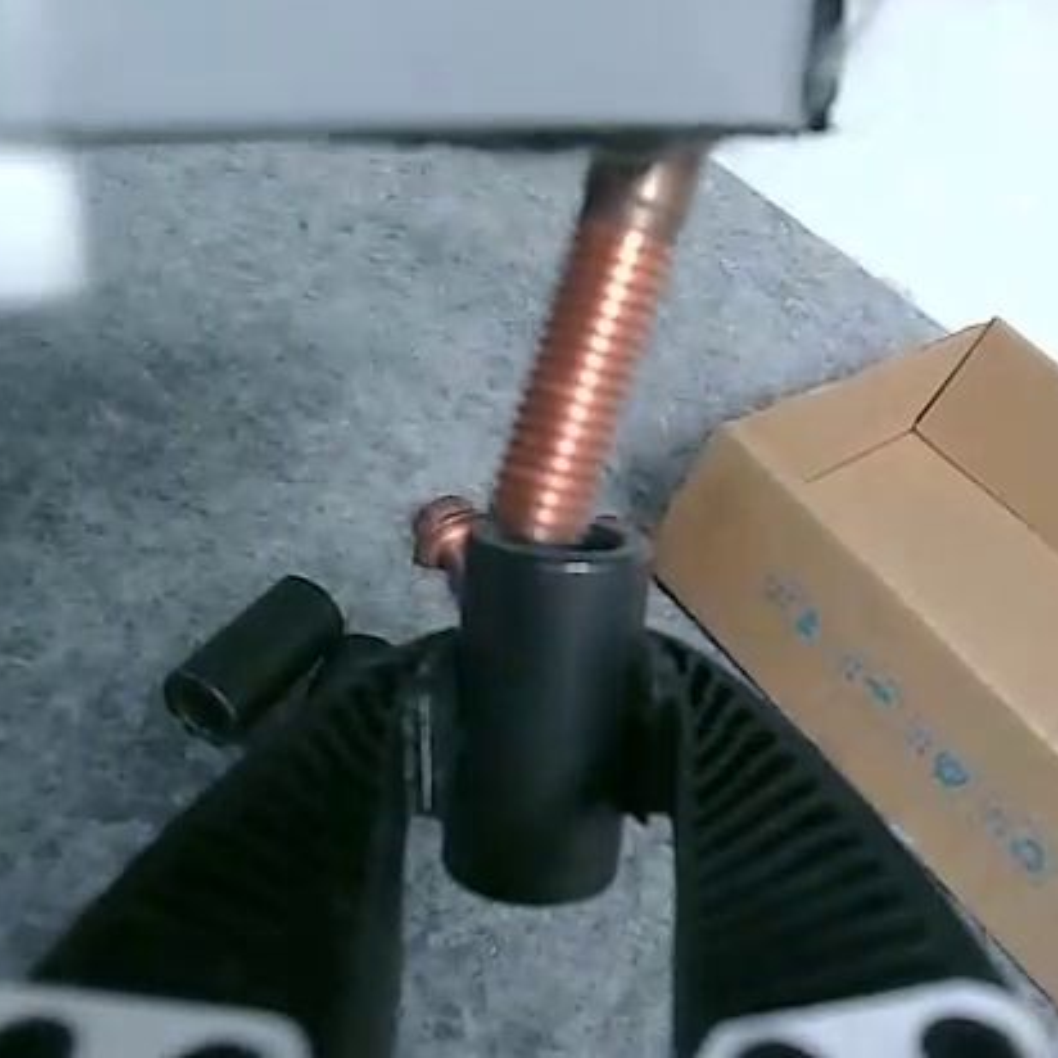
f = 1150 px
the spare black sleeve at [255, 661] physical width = 0.02 m
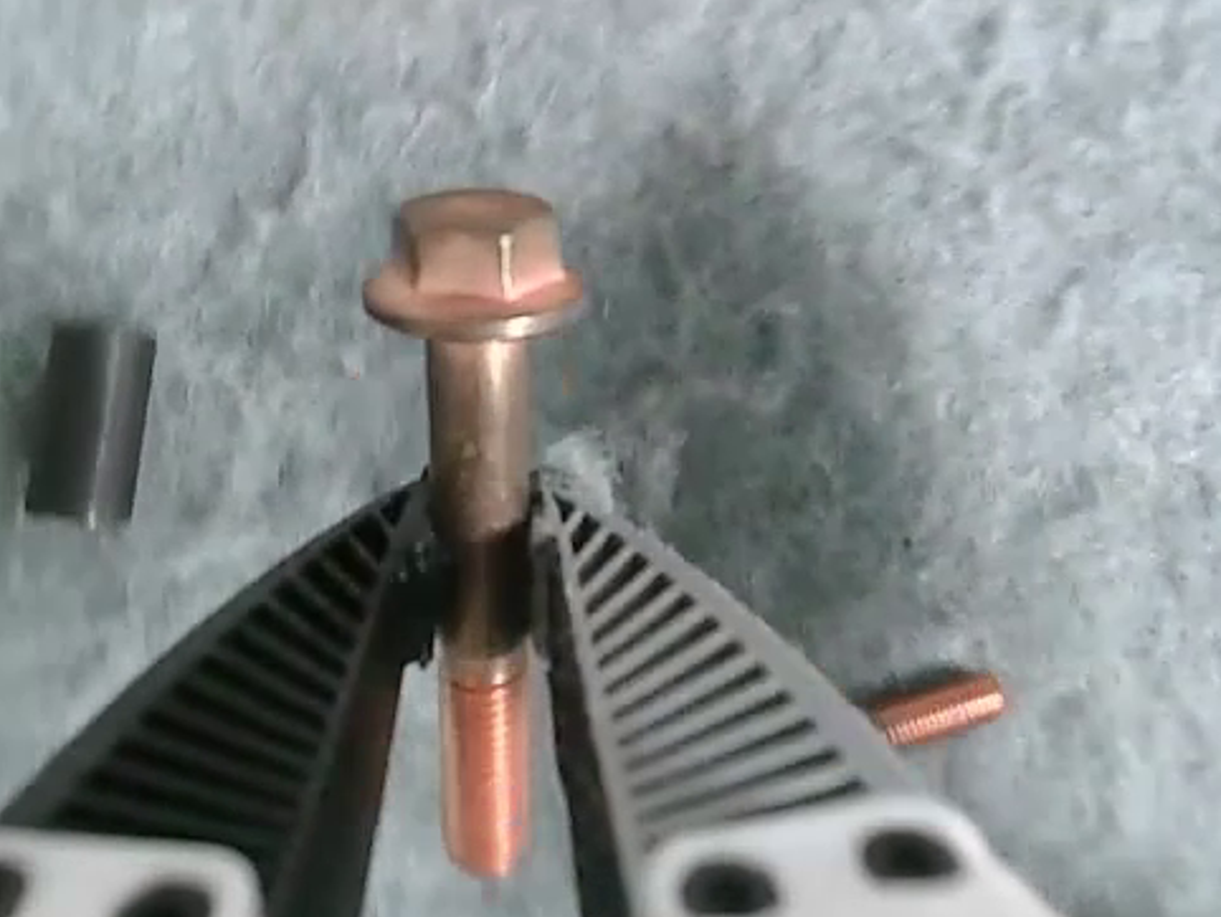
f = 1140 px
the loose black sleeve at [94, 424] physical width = 0.02 m
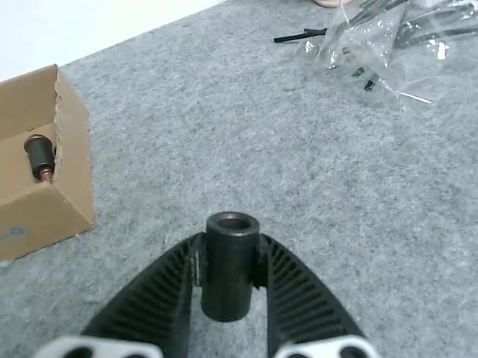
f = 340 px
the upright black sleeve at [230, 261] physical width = 0.02 m
